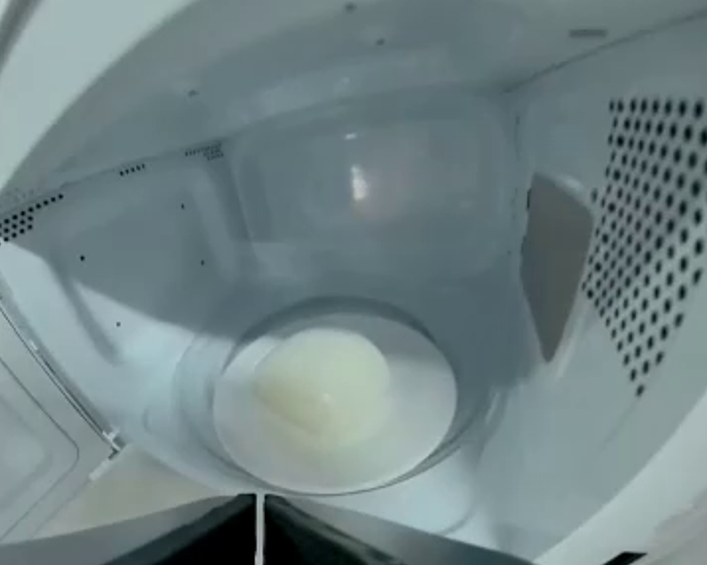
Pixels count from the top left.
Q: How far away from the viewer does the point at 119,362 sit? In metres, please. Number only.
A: 0.187
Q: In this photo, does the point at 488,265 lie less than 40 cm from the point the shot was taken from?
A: yes
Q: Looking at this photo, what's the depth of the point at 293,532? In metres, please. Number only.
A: 0.070
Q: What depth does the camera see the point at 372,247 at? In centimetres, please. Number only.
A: 32.2
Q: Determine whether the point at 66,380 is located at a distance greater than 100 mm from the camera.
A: yes
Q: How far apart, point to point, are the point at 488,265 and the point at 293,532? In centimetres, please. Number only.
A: 27.4
